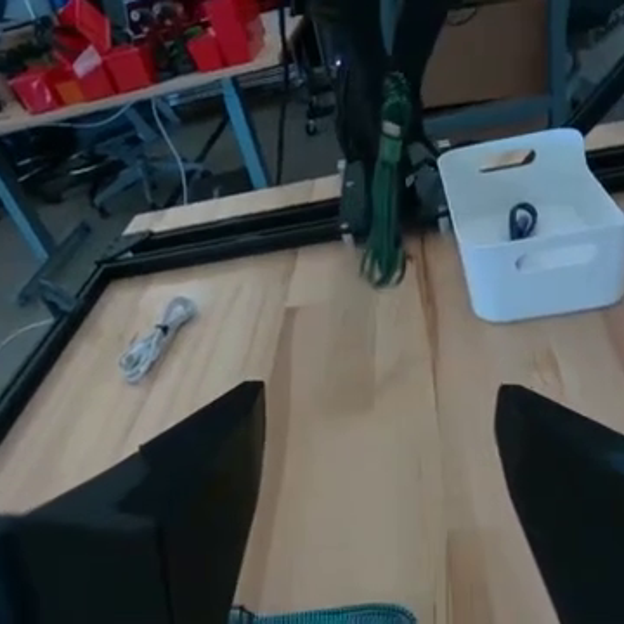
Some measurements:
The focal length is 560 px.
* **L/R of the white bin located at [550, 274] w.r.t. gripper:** right
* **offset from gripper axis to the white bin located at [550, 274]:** right 15.2 cm, down 6.2 cm
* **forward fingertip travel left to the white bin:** 32.6 cm
